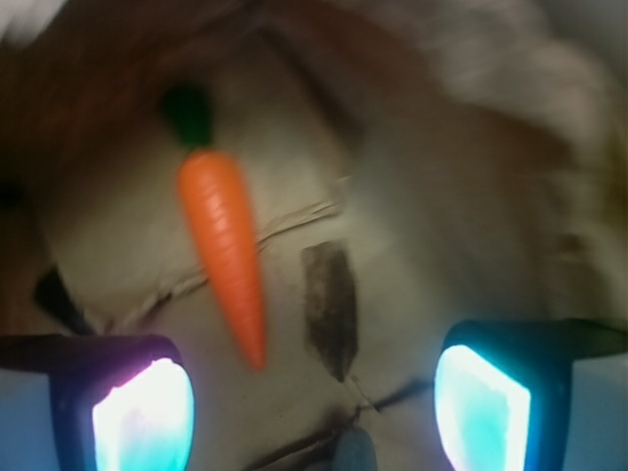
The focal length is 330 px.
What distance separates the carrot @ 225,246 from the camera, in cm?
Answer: 15.3cm.
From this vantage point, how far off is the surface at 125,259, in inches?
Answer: 6.6in.
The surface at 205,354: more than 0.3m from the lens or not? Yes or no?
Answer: No.
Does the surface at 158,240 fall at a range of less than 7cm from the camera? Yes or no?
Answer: No.
